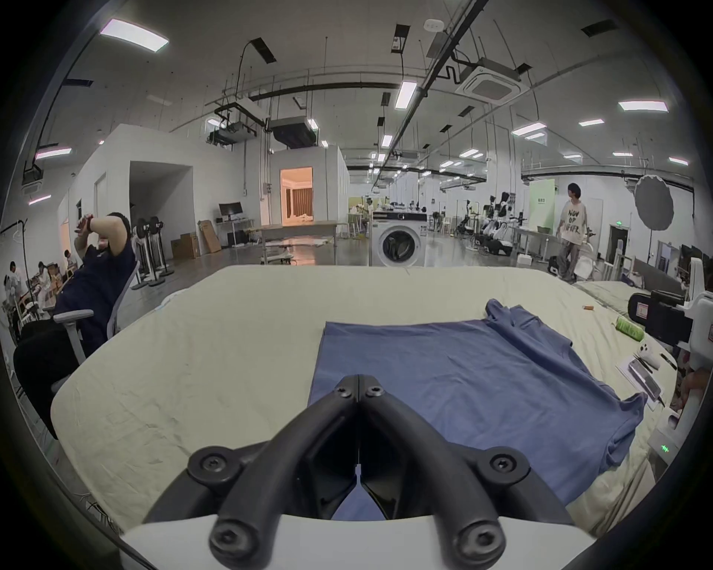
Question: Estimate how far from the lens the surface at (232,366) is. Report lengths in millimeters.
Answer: 357 millimeters.

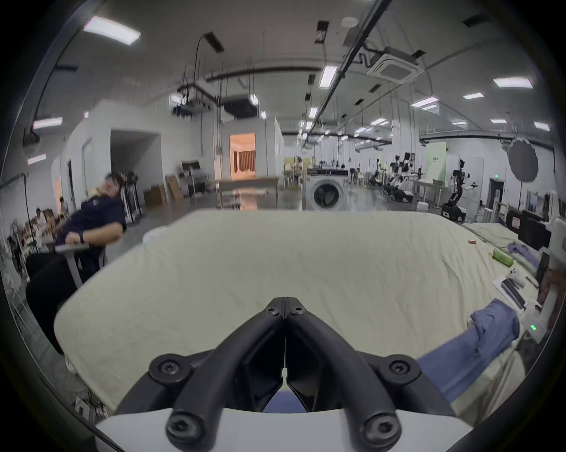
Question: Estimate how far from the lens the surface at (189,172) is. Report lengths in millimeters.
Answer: 5269 millimeters.

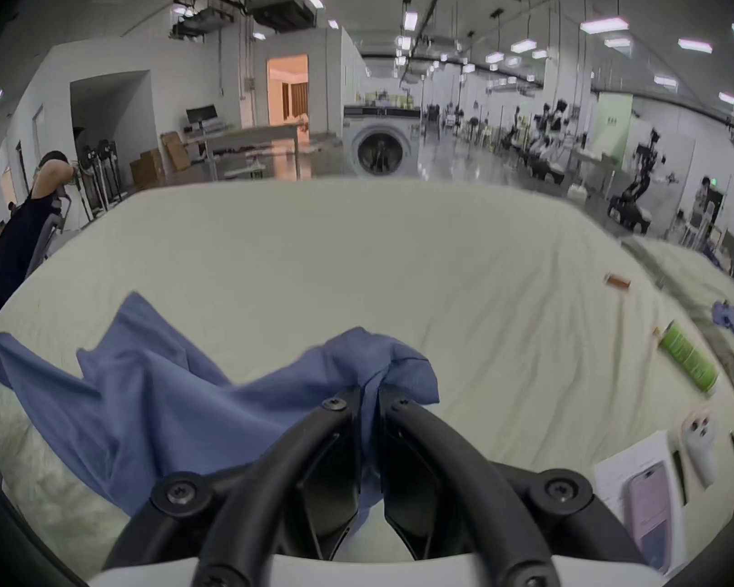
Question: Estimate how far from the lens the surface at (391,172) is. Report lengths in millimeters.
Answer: 1919 millimeters.

